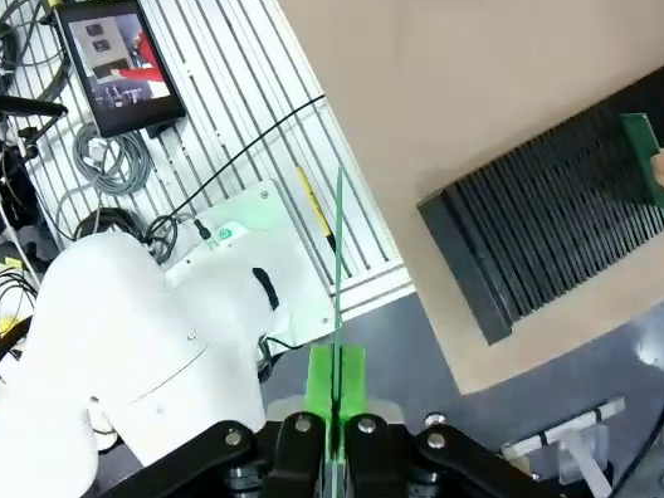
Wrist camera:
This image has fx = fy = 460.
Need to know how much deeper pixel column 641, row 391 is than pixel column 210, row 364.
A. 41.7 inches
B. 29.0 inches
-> A
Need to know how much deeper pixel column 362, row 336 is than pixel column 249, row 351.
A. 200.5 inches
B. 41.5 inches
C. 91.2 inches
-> B
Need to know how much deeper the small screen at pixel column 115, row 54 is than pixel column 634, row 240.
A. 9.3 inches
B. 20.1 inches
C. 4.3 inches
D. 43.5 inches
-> C
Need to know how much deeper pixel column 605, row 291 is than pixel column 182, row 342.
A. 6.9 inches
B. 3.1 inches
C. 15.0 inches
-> A
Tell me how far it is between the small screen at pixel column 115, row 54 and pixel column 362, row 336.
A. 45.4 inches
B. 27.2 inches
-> A
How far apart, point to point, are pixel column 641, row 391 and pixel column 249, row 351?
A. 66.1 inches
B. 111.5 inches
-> A
